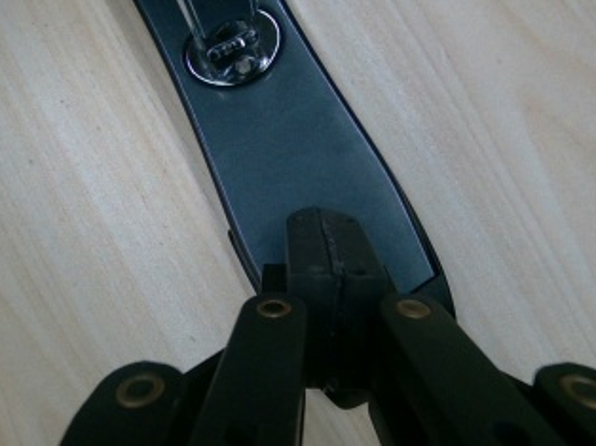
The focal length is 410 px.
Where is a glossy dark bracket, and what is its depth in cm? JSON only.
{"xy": [293, 156], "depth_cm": 11.4}
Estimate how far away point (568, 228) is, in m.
0.13
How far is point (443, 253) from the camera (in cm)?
12.7
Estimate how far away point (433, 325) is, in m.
0.06
